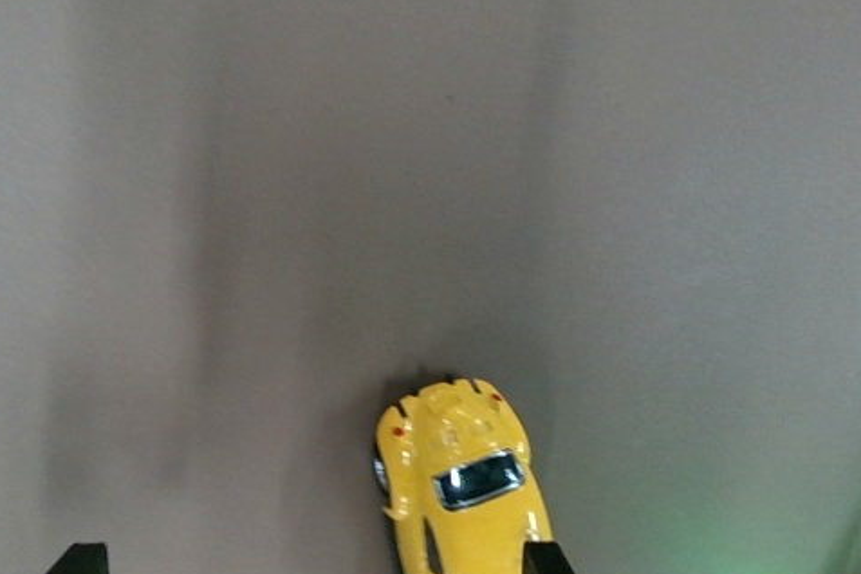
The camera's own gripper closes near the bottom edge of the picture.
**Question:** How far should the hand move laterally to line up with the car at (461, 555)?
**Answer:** Right 0.038 metres

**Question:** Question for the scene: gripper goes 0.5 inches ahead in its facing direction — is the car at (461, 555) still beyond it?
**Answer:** Yes

